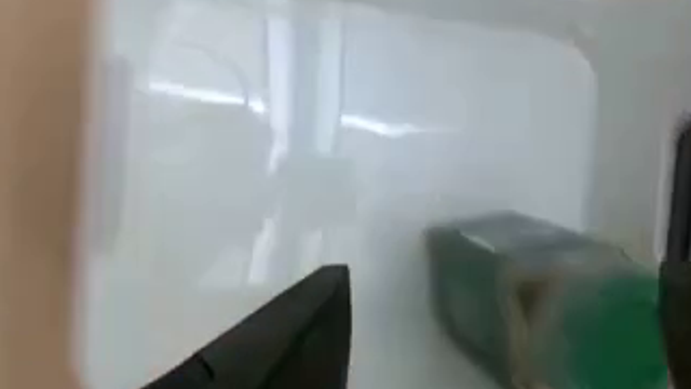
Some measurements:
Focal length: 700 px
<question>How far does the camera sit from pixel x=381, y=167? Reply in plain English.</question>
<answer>Relative to the camera, pixel x=381, y=167 sits at a depth of 11 in.</answer>
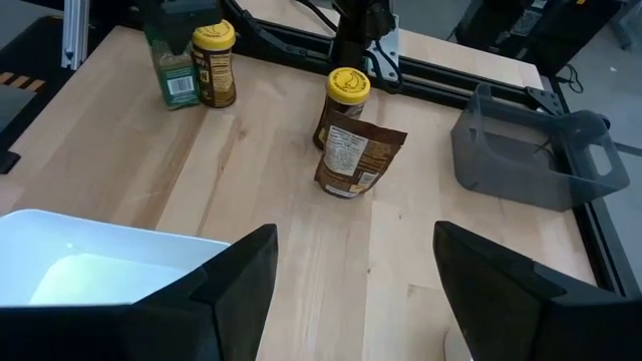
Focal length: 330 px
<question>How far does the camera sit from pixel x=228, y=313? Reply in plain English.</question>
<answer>Relative to the camera, pixel x=228, y=313 sits at a depth of 3 in.</answer>
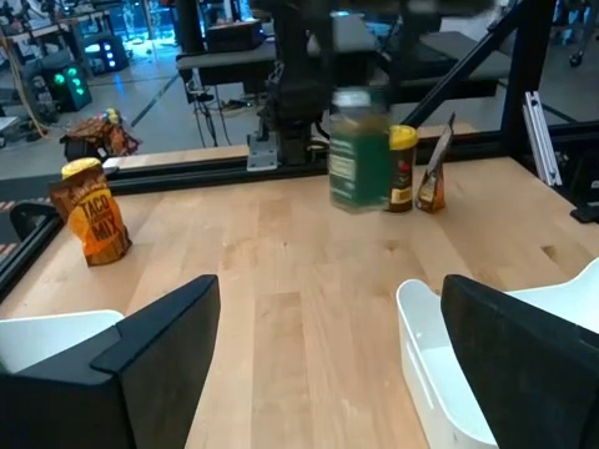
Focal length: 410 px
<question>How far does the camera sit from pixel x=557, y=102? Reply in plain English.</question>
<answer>Relative to the camera, pixel x=557, y=102 sits at a depth of 120 in.</answer>
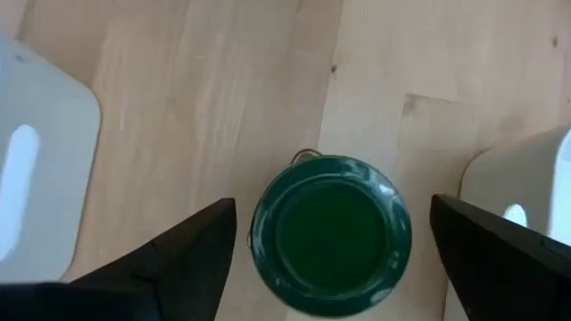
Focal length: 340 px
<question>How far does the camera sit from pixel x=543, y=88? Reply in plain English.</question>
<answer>Relative to the camera, pixel x=543, y=88 sits at a depth of 8 in.</answer>
